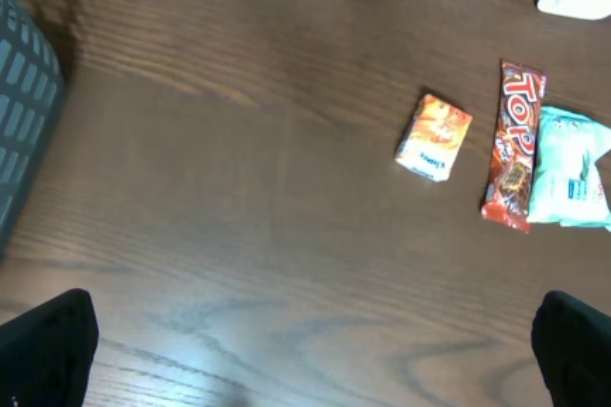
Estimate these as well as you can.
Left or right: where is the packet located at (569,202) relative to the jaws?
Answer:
Right
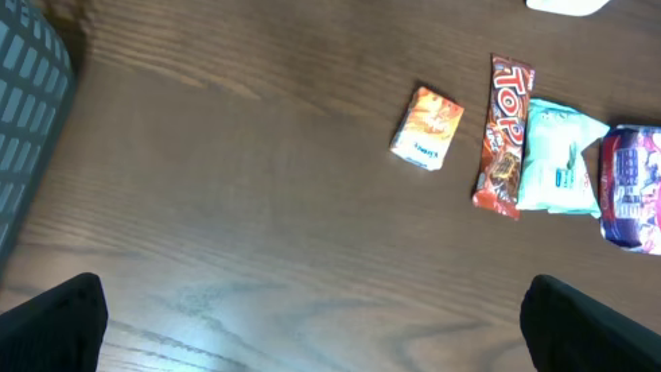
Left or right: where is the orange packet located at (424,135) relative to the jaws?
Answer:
Right
